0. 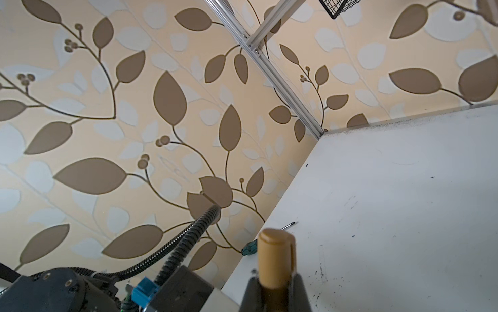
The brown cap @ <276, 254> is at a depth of 8.0cm.
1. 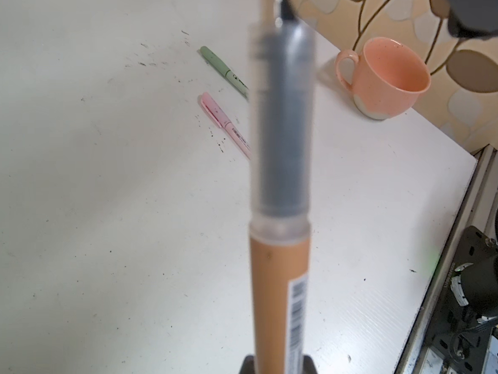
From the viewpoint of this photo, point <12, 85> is 37.8cm away.
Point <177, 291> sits 28.9cm from the camera.
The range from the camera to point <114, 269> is 29.1cm.
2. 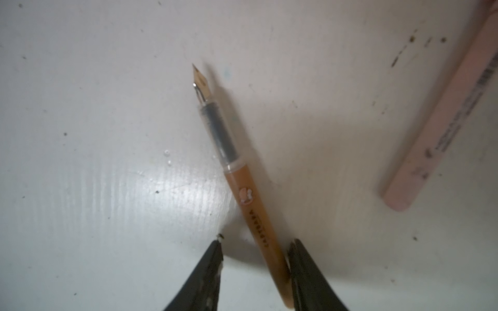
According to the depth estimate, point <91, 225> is 10.0cm from the camera.
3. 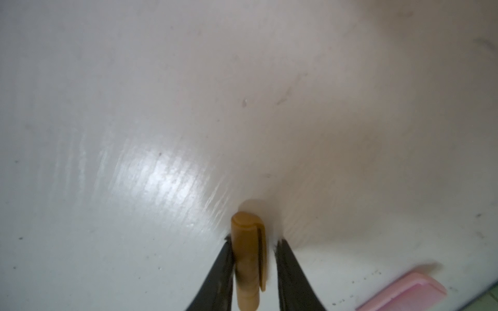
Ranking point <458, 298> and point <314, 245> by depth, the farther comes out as point <458, 298>.
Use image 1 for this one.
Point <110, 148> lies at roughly 35.8cm from the camera.
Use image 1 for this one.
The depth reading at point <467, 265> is 33.9cm.
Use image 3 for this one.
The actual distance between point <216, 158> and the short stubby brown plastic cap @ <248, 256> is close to 4.8cm.
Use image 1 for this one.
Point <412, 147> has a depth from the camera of 45.9cm.
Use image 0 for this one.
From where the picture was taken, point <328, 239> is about 50.3cm away.
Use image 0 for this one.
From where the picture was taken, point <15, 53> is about 61.9cm away.
